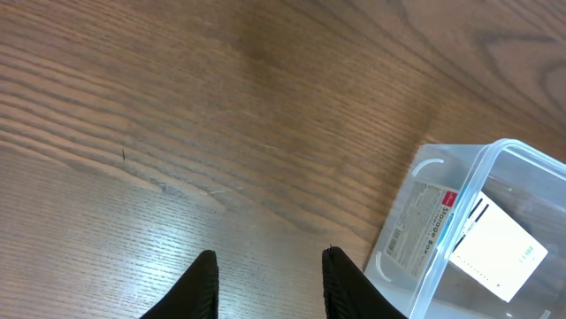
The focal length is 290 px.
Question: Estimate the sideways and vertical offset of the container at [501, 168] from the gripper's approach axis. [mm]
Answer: Right by 254 mm / down by 83 mm

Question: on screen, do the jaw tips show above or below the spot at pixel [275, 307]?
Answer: Above

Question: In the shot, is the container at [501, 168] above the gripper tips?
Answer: Yes

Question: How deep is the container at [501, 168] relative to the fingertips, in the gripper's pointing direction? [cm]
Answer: 22.4 cm

